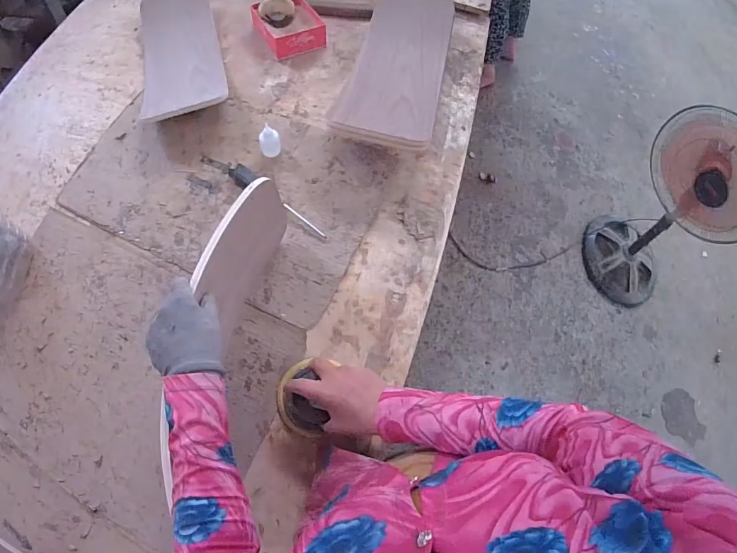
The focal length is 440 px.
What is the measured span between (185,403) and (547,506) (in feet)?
1.088

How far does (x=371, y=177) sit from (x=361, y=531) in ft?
1.926

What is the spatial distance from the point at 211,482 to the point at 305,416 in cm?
19.1

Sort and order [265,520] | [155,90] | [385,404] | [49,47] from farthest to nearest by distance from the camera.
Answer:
[49,47]
[155,90]
[265,520]
[385,404]

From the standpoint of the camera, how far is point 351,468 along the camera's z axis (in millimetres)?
501

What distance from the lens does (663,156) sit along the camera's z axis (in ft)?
3.602

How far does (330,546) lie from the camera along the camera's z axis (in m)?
0.273

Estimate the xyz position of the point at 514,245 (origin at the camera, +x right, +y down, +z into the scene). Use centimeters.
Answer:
(56.9, -11.8, 162.1)

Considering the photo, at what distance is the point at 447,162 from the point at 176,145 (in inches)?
20.03

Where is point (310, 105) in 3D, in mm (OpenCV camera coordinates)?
(-106, -332, 798)

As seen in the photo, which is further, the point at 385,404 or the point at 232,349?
the point at 232,349

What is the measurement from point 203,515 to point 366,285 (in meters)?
0.421

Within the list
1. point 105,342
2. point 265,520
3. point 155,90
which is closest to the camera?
point 265,520

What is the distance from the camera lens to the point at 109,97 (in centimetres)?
79.1

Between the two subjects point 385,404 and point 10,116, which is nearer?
point 385,404

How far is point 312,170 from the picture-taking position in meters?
0.742

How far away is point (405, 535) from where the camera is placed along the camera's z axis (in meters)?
0.255

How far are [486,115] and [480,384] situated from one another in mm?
1145

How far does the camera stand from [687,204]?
1061 millimetres

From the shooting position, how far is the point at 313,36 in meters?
0.827

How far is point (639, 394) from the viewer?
4.643 feet

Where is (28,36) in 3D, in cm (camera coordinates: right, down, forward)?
(-219.1, -162.4, 188.2)

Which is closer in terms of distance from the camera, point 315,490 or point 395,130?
point 315,490
